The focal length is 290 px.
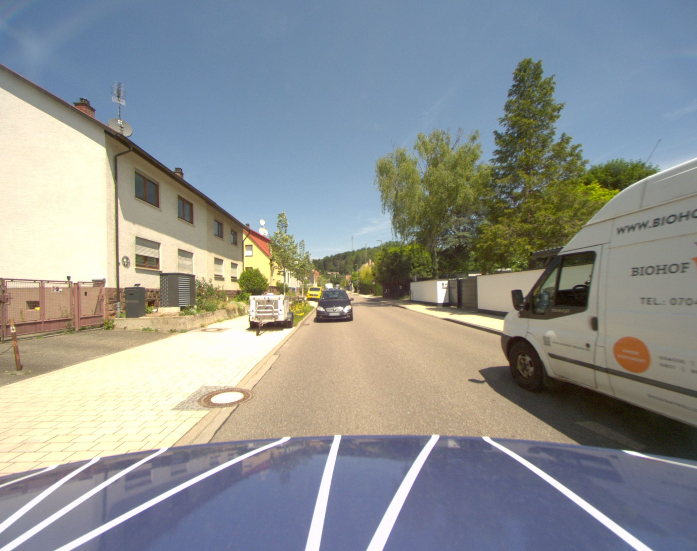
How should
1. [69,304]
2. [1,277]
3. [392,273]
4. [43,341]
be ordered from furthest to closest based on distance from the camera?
[392,273] > [1,277] > [69,304] > [43,341]

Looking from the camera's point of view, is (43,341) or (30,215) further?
(30,215)

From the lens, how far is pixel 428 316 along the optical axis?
15518 millimetres

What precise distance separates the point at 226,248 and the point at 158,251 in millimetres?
8616

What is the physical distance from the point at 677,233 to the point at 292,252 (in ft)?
43.6

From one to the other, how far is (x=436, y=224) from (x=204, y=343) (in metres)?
21.9

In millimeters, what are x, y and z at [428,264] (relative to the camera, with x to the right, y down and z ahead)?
(8480, -1086, 31178)

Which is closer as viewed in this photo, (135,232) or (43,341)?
(43,341)

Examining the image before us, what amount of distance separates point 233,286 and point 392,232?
47.9ft

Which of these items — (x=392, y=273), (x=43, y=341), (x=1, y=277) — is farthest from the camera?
(x=392, y=273)

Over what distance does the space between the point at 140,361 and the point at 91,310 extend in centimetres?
553

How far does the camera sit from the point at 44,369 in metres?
5.78

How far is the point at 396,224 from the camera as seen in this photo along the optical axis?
75.0 ft

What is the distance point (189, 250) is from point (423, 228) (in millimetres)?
18970

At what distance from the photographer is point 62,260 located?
10.1m

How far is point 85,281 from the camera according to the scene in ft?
33.3

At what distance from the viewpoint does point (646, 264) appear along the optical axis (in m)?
2.98

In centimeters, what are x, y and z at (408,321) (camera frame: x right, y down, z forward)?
(280, 219, 1361)

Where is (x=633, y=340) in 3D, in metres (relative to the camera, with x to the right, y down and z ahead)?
(2.57, 0.59, 2.68)

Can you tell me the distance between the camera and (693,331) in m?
2.26

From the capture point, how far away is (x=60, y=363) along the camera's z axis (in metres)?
6.26

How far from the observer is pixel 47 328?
8.05m
